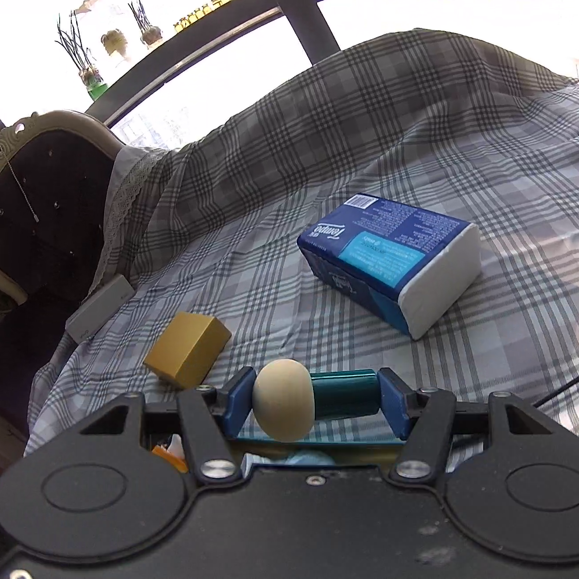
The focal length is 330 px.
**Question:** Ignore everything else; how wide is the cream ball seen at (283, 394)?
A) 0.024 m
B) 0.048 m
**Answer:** A

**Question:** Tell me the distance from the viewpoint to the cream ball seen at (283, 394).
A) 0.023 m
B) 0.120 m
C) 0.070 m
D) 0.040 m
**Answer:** B

